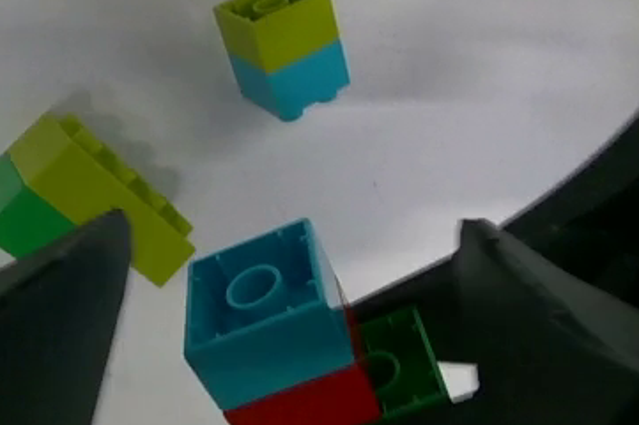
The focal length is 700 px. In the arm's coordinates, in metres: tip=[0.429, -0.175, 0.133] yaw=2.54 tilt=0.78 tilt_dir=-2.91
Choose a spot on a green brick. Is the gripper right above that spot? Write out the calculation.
Green brick: at (13, 218)
Going straight down, the gripper lands at: (116, 98)
Gap right in the image ≈ -0.043 m
Gap up in the image ≈ -0.024 m
Image right, in the arm's axes = (cos(yaw), sin(yaw)) = (cos(2.54), sin(2.54)) = (-0.824, 0.566)
Image up, in the arm's axes = (-sin(yaw), cos(yaw)) = (-0.566, -0.824)
Move = gap right × image right + gap up × image up = -0.043 × (-0.824, 0.566) + (-0.024) × (-0.566, -0.824) = (0.049, -0.005) m
New position = tip + move = (0.429, -0.175) + (0.049, -0.005) = (0.478, -0.180) m
Distance to move = √(0.049² + (-0.005)²) = 0.049 m
Lined up (within 0.02 m)? 0.049 ≥ 0.02, so no
